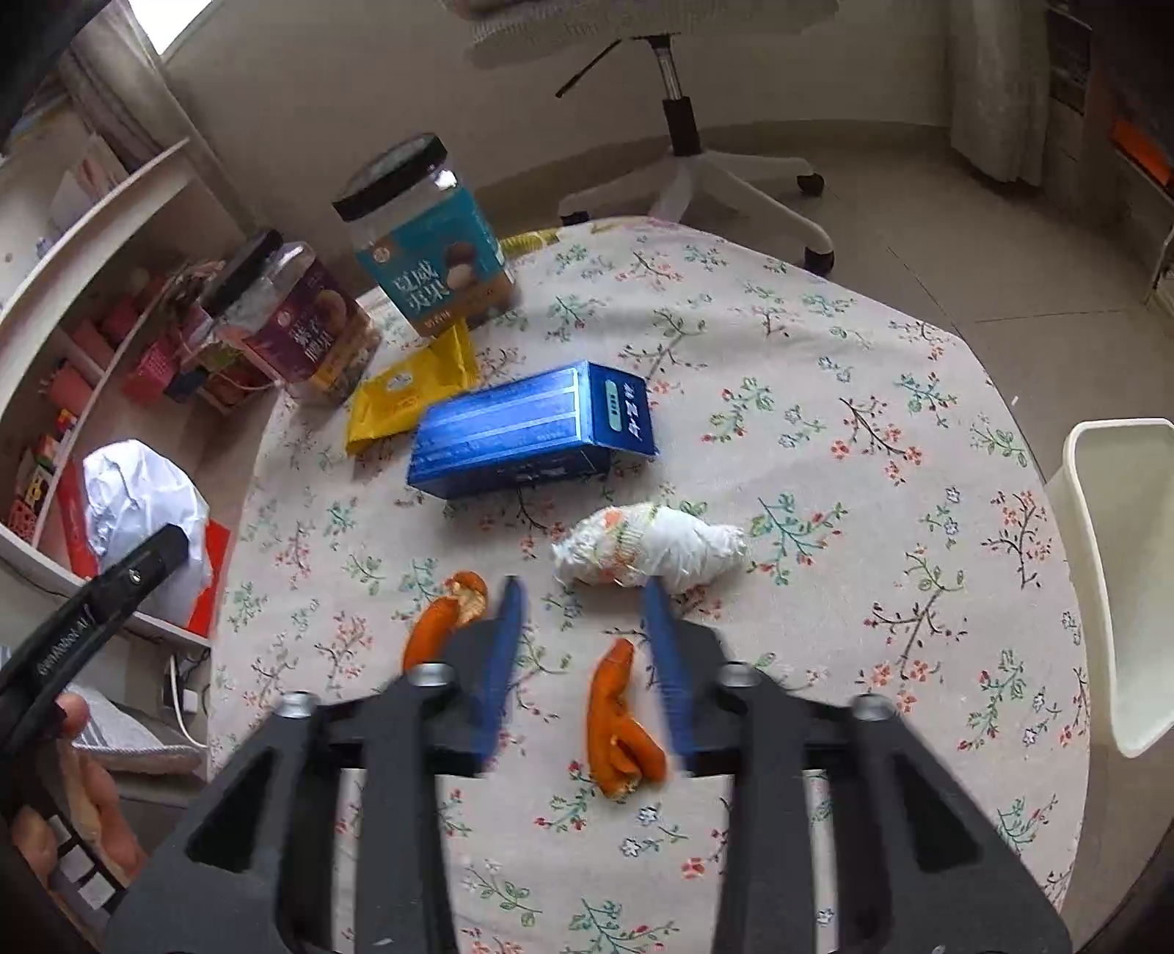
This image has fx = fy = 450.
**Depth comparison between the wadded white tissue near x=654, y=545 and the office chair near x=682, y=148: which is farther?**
Probably the office chair.

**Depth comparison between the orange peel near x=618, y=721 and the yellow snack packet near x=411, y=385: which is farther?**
Probably the yellow snack packet.

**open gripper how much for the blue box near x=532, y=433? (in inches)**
2.3 in

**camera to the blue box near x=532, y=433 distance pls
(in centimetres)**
The blue box near x=532, y=433 sits about 23.0 cm away.

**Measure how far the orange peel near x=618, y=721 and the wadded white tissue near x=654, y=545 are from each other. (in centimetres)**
Looks like 7.8 cm.

